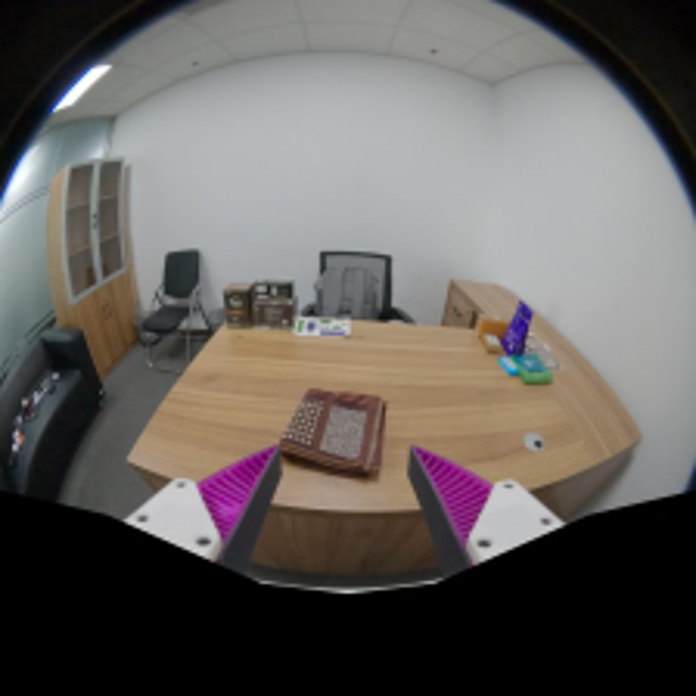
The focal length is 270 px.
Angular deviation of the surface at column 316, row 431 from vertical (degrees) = 78
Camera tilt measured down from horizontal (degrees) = 31
